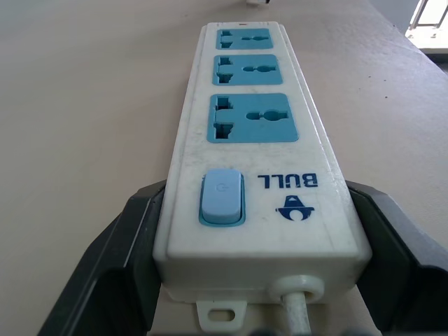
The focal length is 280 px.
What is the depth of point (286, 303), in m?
0.074
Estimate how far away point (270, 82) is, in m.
0.131
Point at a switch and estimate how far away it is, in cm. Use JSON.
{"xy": [221, 203], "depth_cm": 7.7}
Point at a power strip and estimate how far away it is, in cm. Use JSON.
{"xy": [260, 227], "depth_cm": 7.5}
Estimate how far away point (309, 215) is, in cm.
7.7
